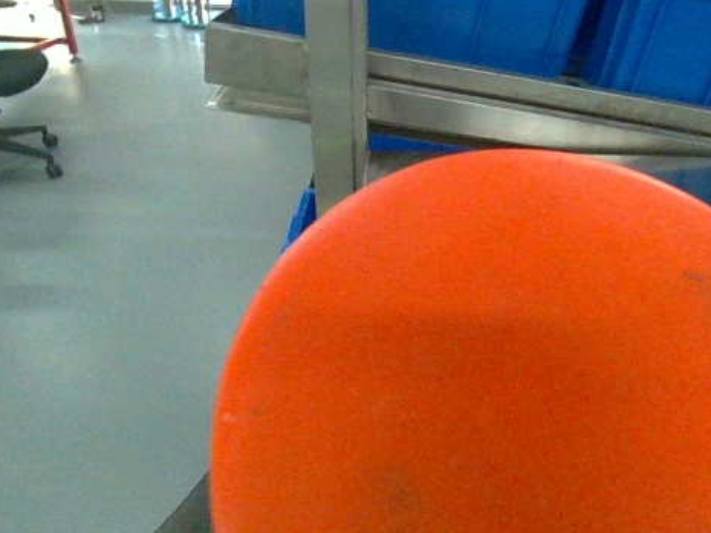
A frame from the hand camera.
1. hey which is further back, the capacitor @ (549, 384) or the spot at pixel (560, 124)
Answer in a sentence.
Of the capacitor @ (549, 384) and the spot at pixel (560, 124), the one sitting further away is the spot at pixel (560, 124).
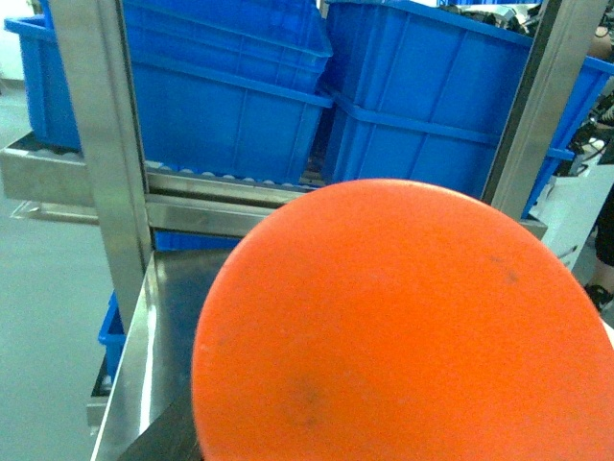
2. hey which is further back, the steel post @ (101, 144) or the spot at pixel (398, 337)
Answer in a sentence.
Of the steel post @ (101, 144) and the spot at pixel (398, 337), the one sitting further away is the steel post @ (101, 144).
